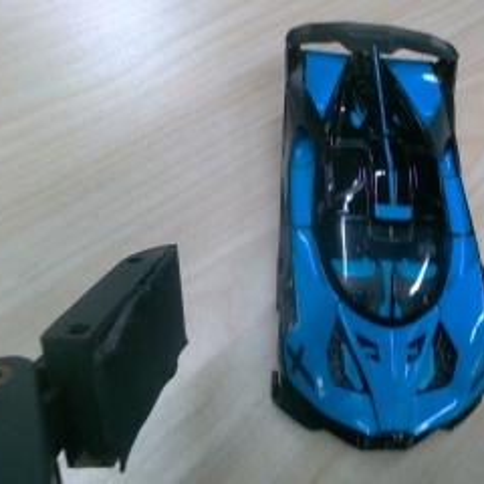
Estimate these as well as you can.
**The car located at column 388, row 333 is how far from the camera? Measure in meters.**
0.129 m

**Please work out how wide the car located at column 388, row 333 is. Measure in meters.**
0.065 m

